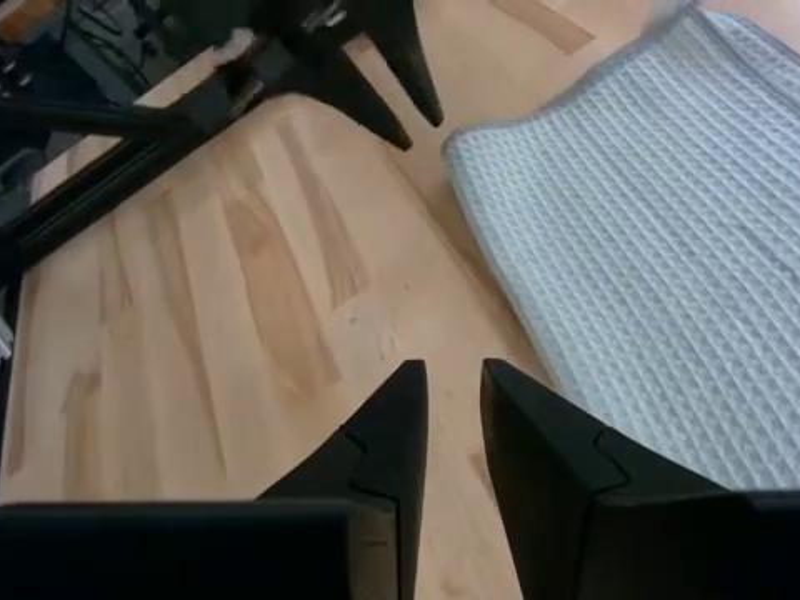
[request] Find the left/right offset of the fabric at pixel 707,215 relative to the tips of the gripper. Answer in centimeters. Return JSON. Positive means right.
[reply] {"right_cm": 13.9}
